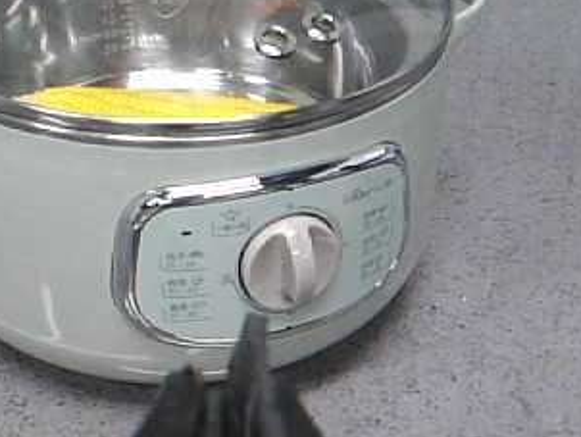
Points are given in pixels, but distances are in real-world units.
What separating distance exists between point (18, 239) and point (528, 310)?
24.6 centimetres

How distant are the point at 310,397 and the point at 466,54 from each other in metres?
0.357

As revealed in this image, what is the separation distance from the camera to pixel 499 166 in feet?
1.852

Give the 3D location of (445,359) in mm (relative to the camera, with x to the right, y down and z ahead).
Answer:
(70, 63, 431)

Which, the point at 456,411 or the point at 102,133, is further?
the point at 456,411

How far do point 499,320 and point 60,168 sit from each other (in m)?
0.231

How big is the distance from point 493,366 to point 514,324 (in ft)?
0.105

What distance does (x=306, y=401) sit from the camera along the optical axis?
0.405 metres

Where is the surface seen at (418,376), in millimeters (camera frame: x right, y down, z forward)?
(56, 70, 421)

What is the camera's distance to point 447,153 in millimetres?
574

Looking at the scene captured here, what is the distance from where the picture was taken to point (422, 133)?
1.254 feet

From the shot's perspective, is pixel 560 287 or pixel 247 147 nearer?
pixel 247 147

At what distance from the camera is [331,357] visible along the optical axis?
428 millimetres

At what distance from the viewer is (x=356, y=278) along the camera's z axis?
37.2 centimetres

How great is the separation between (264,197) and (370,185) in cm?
4.5

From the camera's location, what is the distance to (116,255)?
0.335m

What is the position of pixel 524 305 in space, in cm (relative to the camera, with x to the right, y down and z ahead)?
(11.3, 4.2, 46.4)

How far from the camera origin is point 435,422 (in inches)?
15.75

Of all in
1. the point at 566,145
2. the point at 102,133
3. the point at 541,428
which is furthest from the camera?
the point at 566,145

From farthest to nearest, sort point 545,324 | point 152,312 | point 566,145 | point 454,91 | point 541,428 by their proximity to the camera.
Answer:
point 454,91 > point 566,145 > point 545,324 > point 541,428 > point 152,312

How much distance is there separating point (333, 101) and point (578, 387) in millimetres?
181

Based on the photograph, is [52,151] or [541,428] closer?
[52,151]

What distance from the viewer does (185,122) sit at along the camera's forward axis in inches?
12.42
